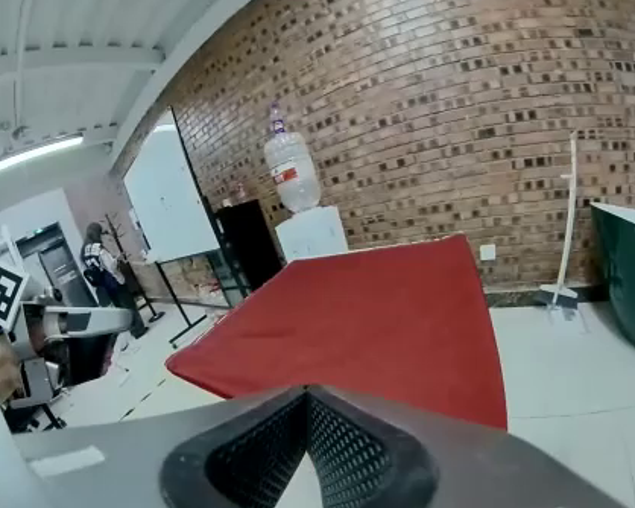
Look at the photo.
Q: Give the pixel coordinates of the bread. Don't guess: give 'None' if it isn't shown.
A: None
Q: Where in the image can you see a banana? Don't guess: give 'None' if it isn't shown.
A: None
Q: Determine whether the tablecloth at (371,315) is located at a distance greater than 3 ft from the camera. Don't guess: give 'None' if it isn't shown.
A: No
